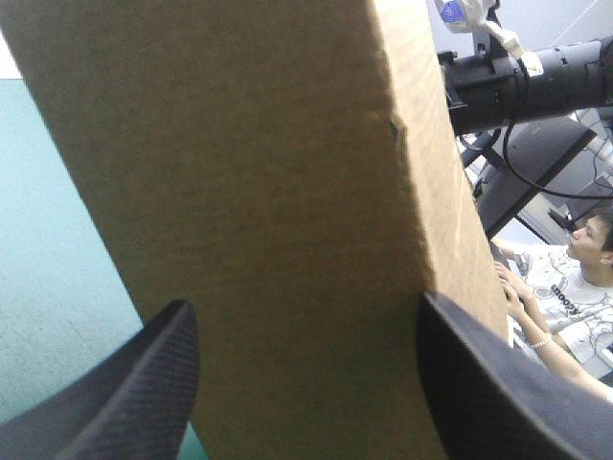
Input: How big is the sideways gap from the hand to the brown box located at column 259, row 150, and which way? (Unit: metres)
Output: left by 0.012 m
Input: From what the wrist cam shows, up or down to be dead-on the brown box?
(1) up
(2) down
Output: (1) up
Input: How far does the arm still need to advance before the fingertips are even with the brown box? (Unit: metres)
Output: 0.010 m
